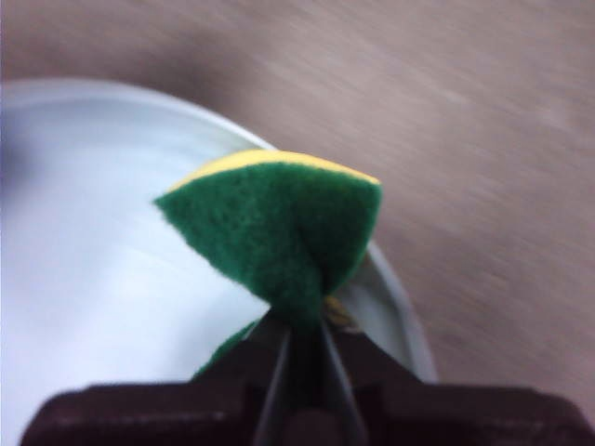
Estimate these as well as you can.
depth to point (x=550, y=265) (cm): 27.2
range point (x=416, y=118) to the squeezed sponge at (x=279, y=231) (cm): 22.1
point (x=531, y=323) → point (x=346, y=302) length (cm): 11.6
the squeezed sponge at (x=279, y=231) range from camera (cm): 10.9
